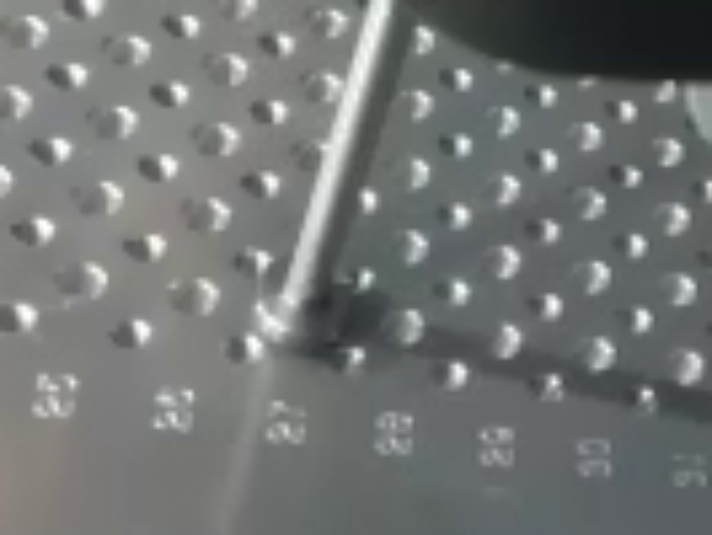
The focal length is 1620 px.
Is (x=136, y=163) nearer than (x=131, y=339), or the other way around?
(x=131, y=339)

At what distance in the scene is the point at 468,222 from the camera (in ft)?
1.144

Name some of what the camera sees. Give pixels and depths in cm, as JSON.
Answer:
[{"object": "plain post", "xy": [339, 168], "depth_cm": 28.6}]

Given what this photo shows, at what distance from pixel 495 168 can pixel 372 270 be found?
0.041 meters

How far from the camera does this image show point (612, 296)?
343 mm

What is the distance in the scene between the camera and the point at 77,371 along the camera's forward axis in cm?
31.0

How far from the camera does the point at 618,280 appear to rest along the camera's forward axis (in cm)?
34.7

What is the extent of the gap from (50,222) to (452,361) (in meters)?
0.080

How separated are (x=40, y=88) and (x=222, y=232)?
0.049m

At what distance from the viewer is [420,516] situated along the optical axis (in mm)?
305

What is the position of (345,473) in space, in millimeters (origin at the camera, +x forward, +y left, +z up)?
(307, 2, -38)

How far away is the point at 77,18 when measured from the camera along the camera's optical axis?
1.178ft

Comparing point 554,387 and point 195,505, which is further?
point 554,387

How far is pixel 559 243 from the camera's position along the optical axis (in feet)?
1.146

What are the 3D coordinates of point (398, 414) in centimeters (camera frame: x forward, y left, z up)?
(31.7, -0.8, -2.8)

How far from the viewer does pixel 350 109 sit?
27.5 centimetres

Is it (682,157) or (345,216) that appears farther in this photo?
(682,157)

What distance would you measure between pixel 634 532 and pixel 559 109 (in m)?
0.107
